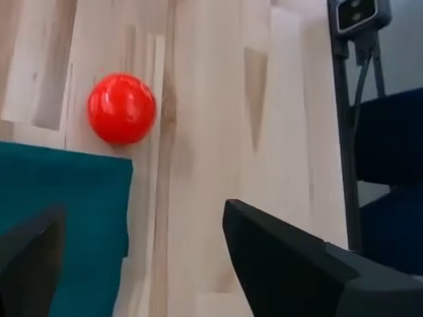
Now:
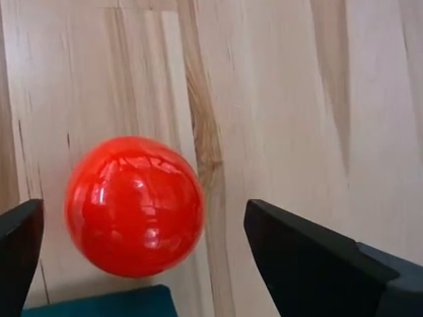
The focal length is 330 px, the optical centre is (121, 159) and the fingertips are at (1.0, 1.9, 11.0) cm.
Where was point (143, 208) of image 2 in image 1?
[128, 109]
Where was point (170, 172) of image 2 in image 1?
[146, 95]
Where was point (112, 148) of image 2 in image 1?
[118, 78]
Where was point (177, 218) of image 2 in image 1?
[143, 116]
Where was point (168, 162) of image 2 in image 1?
[147, 90]
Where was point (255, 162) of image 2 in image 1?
[195, 127]
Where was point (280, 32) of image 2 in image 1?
[223, 64]
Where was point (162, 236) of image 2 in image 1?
[134, 125]
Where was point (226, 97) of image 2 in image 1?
[185, 87]
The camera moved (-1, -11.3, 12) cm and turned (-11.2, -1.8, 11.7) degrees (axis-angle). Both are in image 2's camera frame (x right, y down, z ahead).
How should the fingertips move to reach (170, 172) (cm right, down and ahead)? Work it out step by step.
Same point in image 1: (146, 95)
Lens distortion: small
Corrected for the turn = (146, 95) rotated by (11.2, 1.8, -11.7) degrees = (137, 20)
Shift in y = 20 - 172 = -152 px
Pixels from centre = 20 - 159 = -139 px
Depth = (focal length * move down - pixels from centre * move ahead) / shift = (330 * (-11.3) - (-139) * 12) / (-152) = (-3729 - (-1668)) / (-152) = -2061 / (-152) = 13.6 cm
Right of the camera = (x - centre x) * depth / focal length = (170 - 121) * 13.6 / 330 = 2.0 cm
Down from the camera = (y - centre y) * depth / focal length = (172 - 159) * 13.6 / 330 = 0.5 cm
Offset = (right, down, depth) - fingertips = (2.0, 0.5, 13.6) - (1.0, 1.9, 11.0) = (1.0, -1.4, 2.6) cm
Between the fingers? no
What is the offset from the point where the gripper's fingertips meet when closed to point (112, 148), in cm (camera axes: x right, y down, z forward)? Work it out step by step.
Same point in image 1: (118, 78)
Lens distortion: small
Corrected for the turn = (118, 78) rotated by (11.2, 1.8, -11.7) degrees = (104, 7)
Shift in y = 7 - 148 = -141 px
Pixels from centre = 7 - 159 = -152 px
Depth = (focal length * move down - pixels from centre * move ahead) / shift = (330 * (-11.3) - (-152) * 12) / (-141) = (-3729 - (-1824)) / (-141) = -1905 / (-141) = 13.5 cm
Right of the camera = (x - centre x) * depth / focal length = (112 - 121) * 13.5 / 330 = -0.4 cm
Down from the camera = (y - centre y) * depth / focal length = (148 - 159) * 13.5 / 330 = -0.5 cm
Offset = (right, down, depth) - fingertips = (-0.4, -0.5, 13.5) - (1.0, 1.9, 11.0) = (-1.4, -2.4, 2.5) cm
Between the fingers? no
